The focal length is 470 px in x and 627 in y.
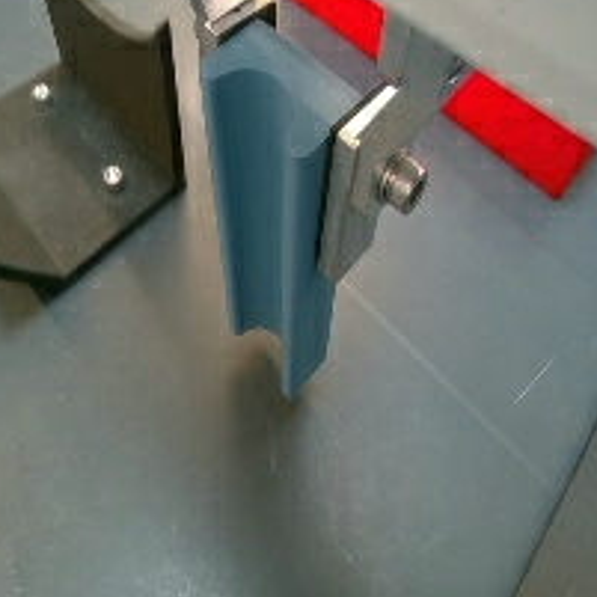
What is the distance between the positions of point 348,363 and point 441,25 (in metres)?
0.158

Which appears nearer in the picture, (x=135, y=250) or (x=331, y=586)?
(x=331, y=586)

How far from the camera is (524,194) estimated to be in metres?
0.279

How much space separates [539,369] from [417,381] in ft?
0.193

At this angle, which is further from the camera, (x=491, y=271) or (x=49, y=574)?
(x=491, y=271)

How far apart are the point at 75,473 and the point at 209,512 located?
0.056 metres

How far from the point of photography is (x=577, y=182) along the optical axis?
287mm

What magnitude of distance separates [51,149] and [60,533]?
161 millimetres

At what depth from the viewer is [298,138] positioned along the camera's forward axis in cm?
10.8

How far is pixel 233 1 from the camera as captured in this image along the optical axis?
4.96 inches

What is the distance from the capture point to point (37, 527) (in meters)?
0.170

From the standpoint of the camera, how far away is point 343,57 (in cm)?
32.5

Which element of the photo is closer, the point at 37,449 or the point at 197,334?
the point at 37,449

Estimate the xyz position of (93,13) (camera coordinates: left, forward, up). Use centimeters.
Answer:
(10.5, 22.8, 11.0)

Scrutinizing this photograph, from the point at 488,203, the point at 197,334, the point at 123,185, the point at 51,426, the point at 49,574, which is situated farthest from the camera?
the point at 488,203

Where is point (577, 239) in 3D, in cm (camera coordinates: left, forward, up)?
(-15.2, 26.7, 2.5)

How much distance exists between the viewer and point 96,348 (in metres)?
0.206

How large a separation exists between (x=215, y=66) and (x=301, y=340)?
7.1 centimetres

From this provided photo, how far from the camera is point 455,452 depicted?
20.3 cm

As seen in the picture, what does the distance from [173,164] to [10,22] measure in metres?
0.185

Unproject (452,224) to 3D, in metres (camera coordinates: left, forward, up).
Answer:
(-0.084, 0.263, 0.031)

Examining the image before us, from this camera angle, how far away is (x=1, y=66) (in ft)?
0.955

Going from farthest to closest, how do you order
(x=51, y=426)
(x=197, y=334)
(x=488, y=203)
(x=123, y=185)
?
(x=488, y=203) → (x=123, y=185) → (x=197, y=334) → (x=51, y=426)
